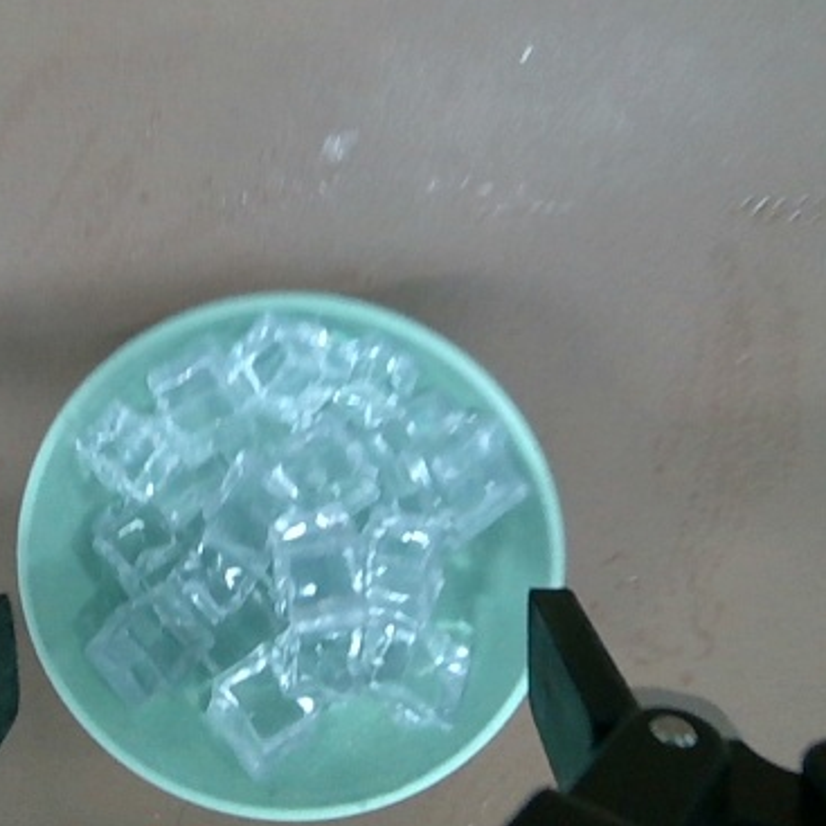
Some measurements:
Would you say the pale green round dish at (361, 766) sits to the left of the claw?
A: No
B: Yes
A
In the camera frame, which vertical direction should the end effector take to avoid the ice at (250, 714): down or up?
A: up
B: down
A
Looking through the camera, how would the pale green round dish at (361, 766) have to move, left/right, up/down and forward/back, to end up at the ice at (250, 714)?
A: right by 2.9 cm / up by 1.2 cm / forward by 0.3 cm
B: left by 2.9 cm / up by 1.2 cm / forward by 0.3 cm
B
